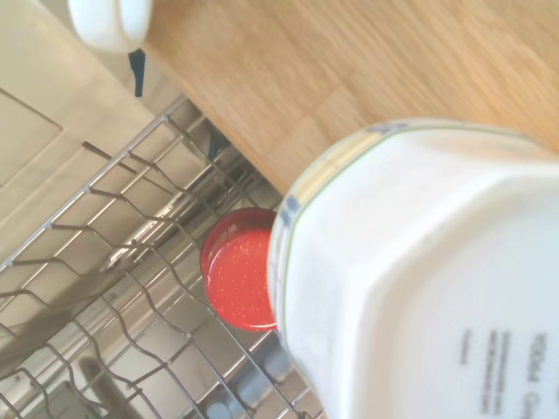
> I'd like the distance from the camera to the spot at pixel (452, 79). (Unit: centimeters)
19.1 cm
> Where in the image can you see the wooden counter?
(349, 71)
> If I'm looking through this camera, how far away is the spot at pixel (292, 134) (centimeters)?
18.9 cm
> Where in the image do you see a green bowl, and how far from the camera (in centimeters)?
Not in frame
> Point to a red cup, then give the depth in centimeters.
(238, 279), 37.7 cm
